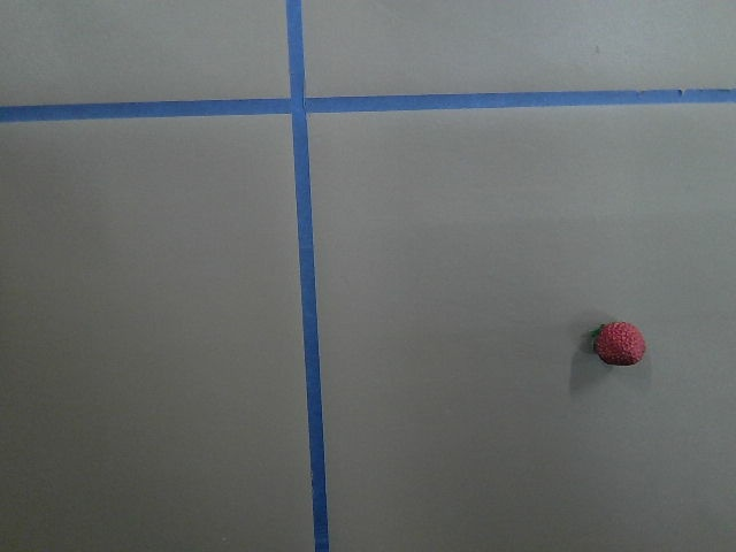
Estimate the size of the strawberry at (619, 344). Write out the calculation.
True span: about 2.9 cm
Edges: (619, 322), (619, 365)
Span in the image = 365 - 322 = 43 px
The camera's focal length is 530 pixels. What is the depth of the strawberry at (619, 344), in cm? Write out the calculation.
Distance from the camera = focal length * true span / span in the image = 530 * 2.9 / 43 = 35.7 cm
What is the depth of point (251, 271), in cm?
35.7
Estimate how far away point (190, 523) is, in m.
0.365
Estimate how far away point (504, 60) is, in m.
0.359
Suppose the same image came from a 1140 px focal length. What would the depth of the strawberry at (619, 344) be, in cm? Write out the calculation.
Distance from the camera = focal length * true span / span in the image = 1140 * 2.9 / 43 = 76.9 cm
